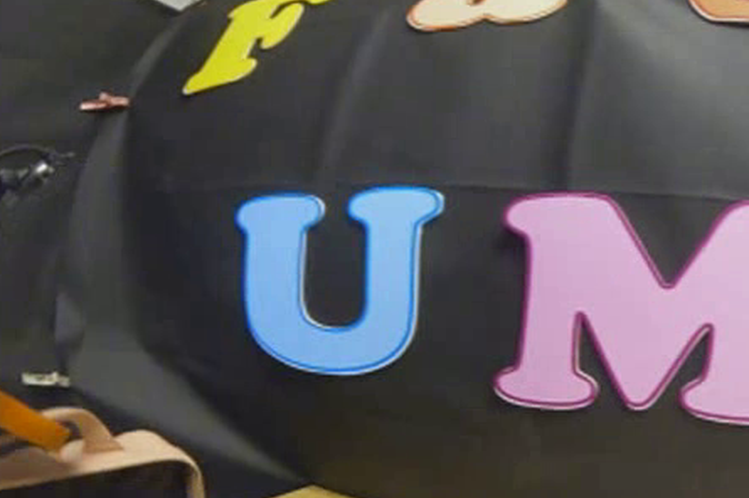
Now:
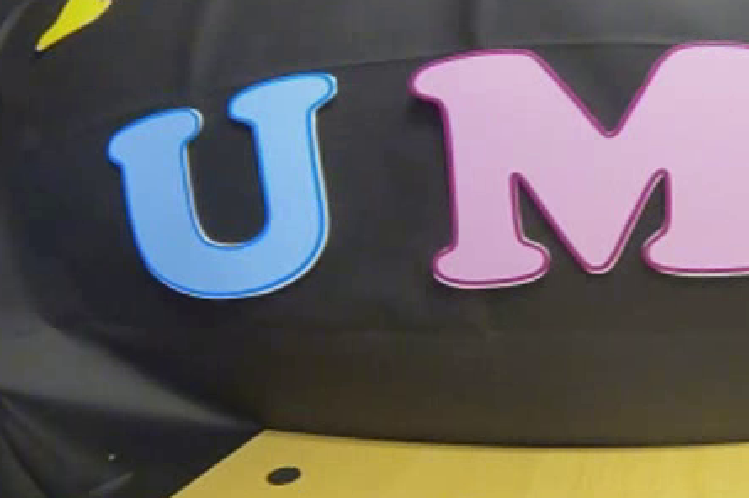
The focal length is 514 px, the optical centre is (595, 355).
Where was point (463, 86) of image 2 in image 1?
[548, 224]
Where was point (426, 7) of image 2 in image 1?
[528, 137]
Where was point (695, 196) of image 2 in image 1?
[735, 350]
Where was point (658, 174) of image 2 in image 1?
[705, 327]
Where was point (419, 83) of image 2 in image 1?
[512, 215]
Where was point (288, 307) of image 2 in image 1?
[365, 390]
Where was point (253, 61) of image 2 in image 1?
[375, 163]
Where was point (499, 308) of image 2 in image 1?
[545, 426]
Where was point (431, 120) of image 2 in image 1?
[517, 251]
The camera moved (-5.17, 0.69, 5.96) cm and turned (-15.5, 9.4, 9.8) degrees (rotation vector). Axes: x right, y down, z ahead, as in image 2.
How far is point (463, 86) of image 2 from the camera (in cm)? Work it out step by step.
Same point in image 1: (548, 224)
Lens distortion: too large to triangulate
Depth ≈ 42.0 cm
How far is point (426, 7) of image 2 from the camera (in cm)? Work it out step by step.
Same point in image 1: (528, 137)
Lens distortion: too large to triangulate
Depth ≈ 37.4 cm
